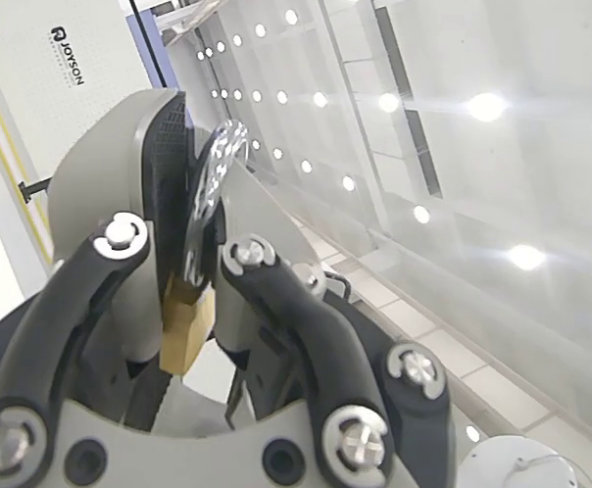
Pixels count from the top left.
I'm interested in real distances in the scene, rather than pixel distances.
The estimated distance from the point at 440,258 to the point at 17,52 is 28 ft.
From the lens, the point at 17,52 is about 8 ft away.
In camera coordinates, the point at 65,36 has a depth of 8 ft.
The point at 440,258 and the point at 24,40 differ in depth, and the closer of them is the point at 24,40.
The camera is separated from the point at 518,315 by 29 ft.
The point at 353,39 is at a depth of 28 ft.
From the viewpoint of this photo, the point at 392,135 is 29 ft away.
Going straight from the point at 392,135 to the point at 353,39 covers 6 ft.
